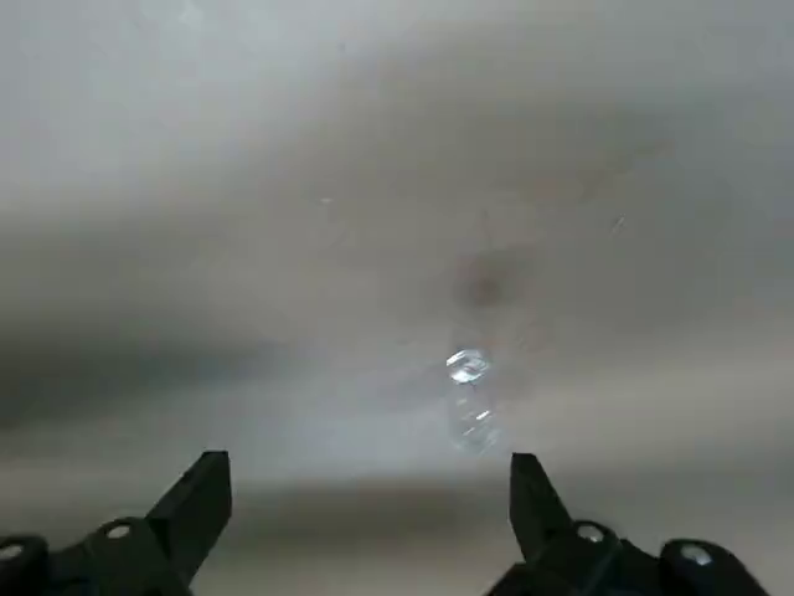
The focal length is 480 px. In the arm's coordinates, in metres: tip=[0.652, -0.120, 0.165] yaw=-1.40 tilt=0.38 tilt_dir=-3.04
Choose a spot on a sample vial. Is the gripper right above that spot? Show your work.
Sample vial: at (473, 397)
Where the gripper would land: (396, 255)
Gap right in the image ≈ 0.055 m
Gap up in the image ≈ -0.113 m
Image right, in the arm's axes = (cos(yaw), sin(yaw)) = (cos(-1.40), sin(-1.40)) = (0.170, -0.985)
Image up, in the arm's axes = (-sin(yaw), cos(yaw)) = (0.985, 0.170)
Move = gap right × image right + gap up × image up = 0.055 × (0.170, -0.985) + (-0.113) × (0.985, 0.170) = (-0.102, -0.073) m
Target = tip + move = (0.652, -0.120) + (-0.102, -0.073) = (0.550, -0.193) m
Distance to move = √((-0.102)² + (-0.073)²) = 0.125 m
Lined up (within 0.02 m)? 0.125 ≥ 0.02, so no
